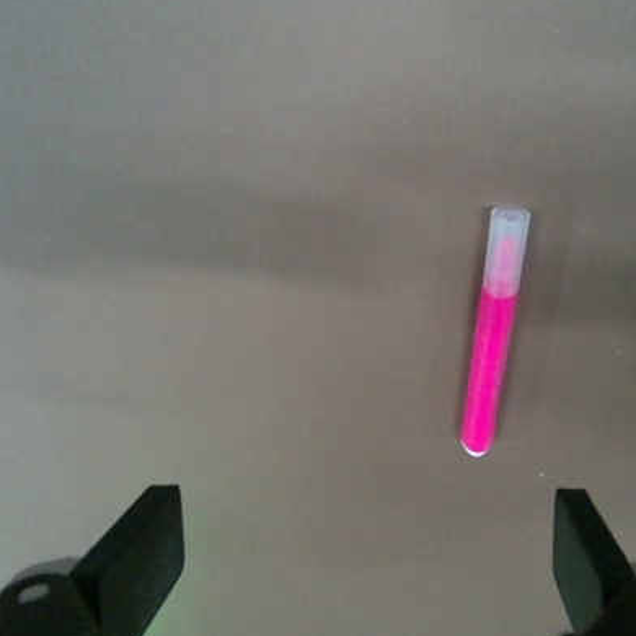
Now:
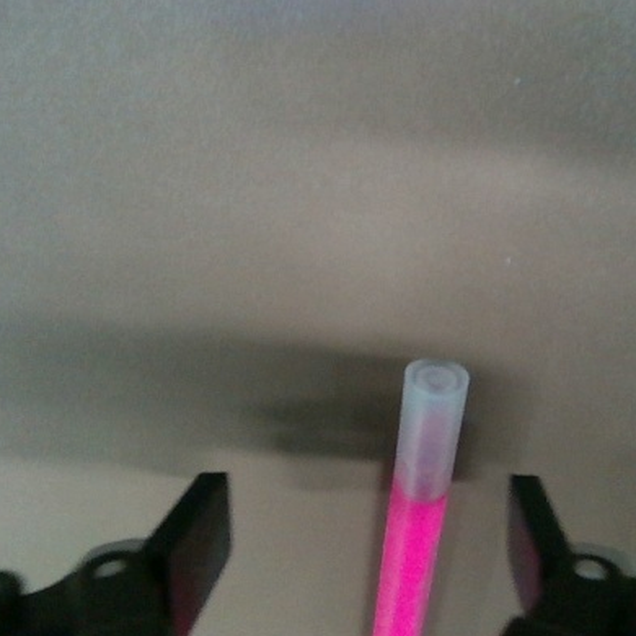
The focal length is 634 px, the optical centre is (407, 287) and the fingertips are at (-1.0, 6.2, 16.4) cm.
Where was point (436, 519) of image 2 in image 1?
[511, 310]
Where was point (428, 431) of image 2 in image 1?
[506, 249]
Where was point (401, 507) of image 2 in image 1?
[488, 303]
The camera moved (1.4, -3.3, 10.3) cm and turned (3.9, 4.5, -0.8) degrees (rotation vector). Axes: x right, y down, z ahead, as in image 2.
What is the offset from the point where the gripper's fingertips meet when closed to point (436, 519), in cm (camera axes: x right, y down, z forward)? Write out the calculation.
Same point in image 1: (511, 310)
Lens distortion: small
Without the rotation = (511, 310) rotated by (-3.9, -4.5, 0.8) degrees = (460, 354)
Disparity in y = 354 − 519 = -165 px
Pixels from centre = 354 − 287 = 67 px
Depth = (focal length × move down − pixels from centre × move ahead) ÷ disparity = (634 × (-3.3) − 67 × 10.3) ÷ (-165) = (-2092.2 − 690.1) ÷ (-165) = -2782.3 ÷ (-165) = 16.9 cm
Right of the camera = (x − centre x) × depth ÷ focal length = (436 − 407) × 16.9 ÷ 634 = 0.8 cm
Down from the camera = (y − centre y) × depth ÷ focal length = (519 − 287) × 16.9 ÷ 634 = 6.2 cm
Offset = (right, down, depth) − fingertips = (0.8, 6.2, 16.9) − (-1.0, 6.2, 16.4) = (1.8, 0.0, 0.5) cm
Is that point where the fingertips would close? yes
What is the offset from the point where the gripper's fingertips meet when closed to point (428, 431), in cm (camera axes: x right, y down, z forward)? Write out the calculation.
Same point in image 1: (506, 249)
Lens distortion: small
Without the rotation = (506, 249) rotated by (-3.9, -4.5, 0.8) degrees = (456, 293)
Disparity in y = 293 − 431 = -138 px
Pixels from centre = 293 − 287 = 6 px
Depth = (focal length × move down − pixels from centre × move ahead) ÷ disparity = (634 × (-3.3) − 6 × 10.3) ÷ (-138) = (-2092.2 − 61.8) ÷ (-138) = -2154 ÷ (-138) = 15.6 cm
Right of the camera = (x − centre x) × depth ÷ focal length = (428 − 407) × 15.6 ÷ 634 = 0.5 cm
Down from the camera = (y − centre y) × depth ÷ focal length = (431 − 287) × 15.6 ÷ 634 = 3.5 cm
Offset = (right, down, depth) − fingertips = (0.5, 3.5, 15.6) − (-1.0, 6.2, 16.4) = (1.5, -2.7, -0.8) cm
Is that point where the fingertips would close? no
